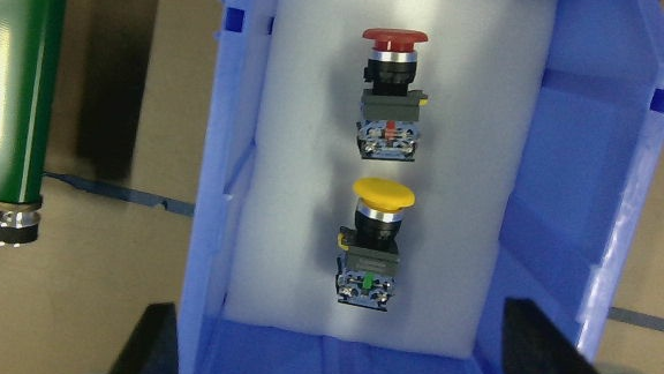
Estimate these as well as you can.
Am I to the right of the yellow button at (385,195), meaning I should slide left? no
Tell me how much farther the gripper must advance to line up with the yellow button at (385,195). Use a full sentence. Measured along the approach axis, the fingertips are short of the yellow button at (385,195) by 6.7 inches.
